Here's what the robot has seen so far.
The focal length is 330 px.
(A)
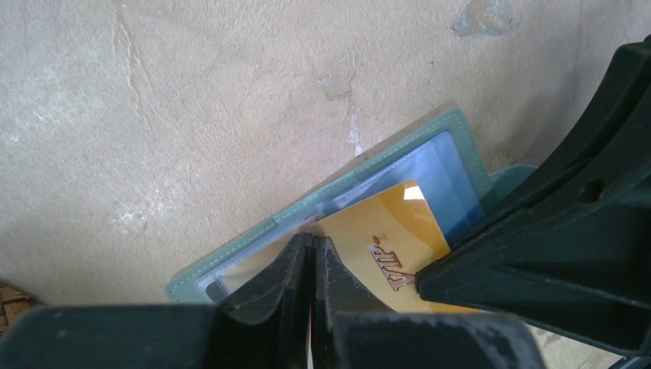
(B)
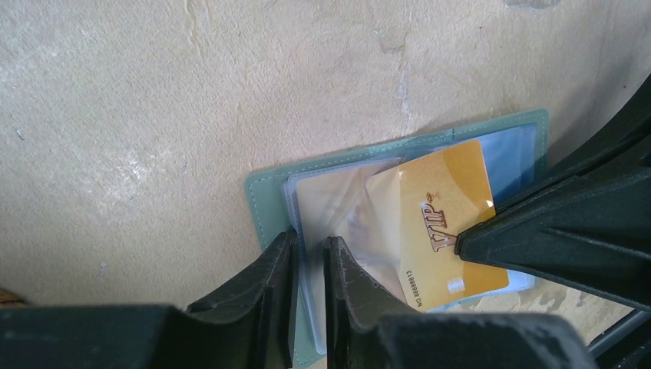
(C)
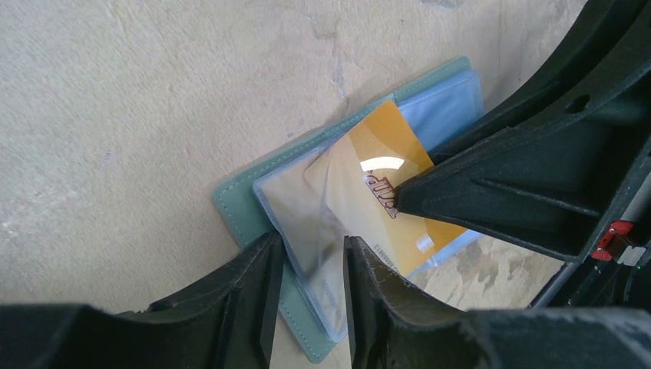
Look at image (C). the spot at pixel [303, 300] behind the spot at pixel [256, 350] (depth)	6.5 cm
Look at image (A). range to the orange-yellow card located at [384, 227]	15.5 cm
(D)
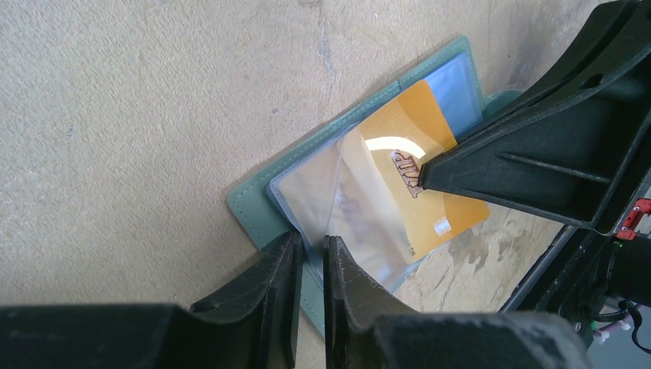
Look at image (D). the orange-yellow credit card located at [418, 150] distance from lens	16.4 cm
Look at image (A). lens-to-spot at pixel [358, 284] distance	8.7 cm
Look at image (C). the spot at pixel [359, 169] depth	15.6 cm
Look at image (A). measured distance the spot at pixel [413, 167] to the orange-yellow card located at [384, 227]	3.0 cm
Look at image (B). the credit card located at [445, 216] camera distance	16.0 cm
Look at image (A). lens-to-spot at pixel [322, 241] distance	12.9 cm
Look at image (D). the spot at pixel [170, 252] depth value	12.9 cm
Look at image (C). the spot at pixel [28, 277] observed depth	11.4 cm
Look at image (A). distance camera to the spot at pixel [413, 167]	15.2 cm
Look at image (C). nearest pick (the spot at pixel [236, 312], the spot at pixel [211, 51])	The spot at pixel [236, 312]
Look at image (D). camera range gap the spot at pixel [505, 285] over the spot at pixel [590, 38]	10.3 cm
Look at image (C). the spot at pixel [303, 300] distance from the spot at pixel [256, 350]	6.6 cm
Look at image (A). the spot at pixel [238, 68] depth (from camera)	13.7 cm
